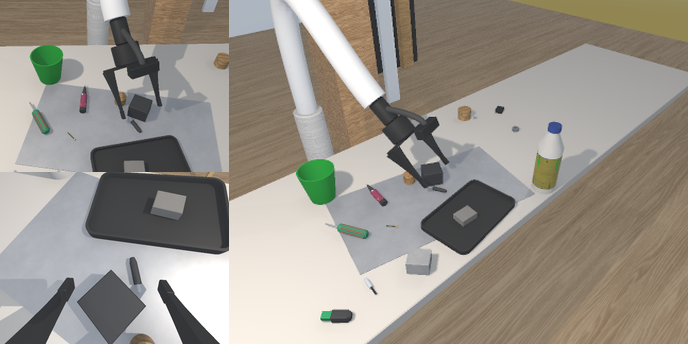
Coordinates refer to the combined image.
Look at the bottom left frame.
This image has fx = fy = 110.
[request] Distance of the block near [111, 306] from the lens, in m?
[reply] Looks like 0.103m.
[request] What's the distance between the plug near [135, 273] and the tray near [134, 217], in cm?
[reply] It's about 9.0cm.
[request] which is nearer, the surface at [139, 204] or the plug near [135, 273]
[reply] The plug near [135, 273] is nearer.
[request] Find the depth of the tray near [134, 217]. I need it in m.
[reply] Approximately 0.173m.
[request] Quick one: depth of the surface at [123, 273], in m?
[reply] 0.150m.
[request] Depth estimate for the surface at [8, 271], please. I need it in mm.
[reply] The surface at [8, 271] sits about 167mm away.
